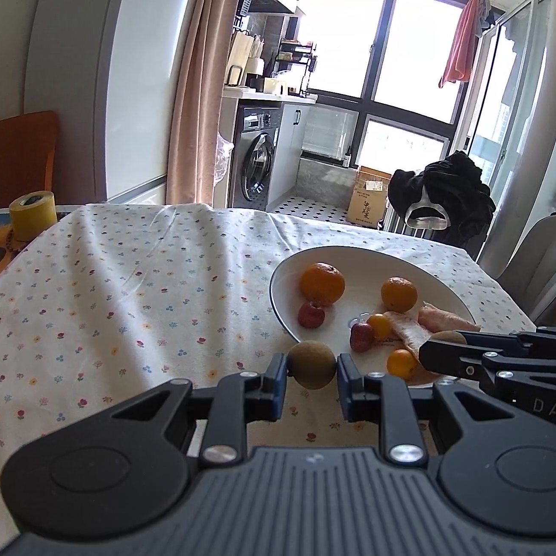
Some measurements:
**Question:** From the camera, how far is the kiwi at (311, 363) (m)? Roughly is fine.
**Answer:** 0.15

**Question:** Which one is deeper in the image, the white plate or the small red fruit at (311, 315)?
**Answer:** white plate

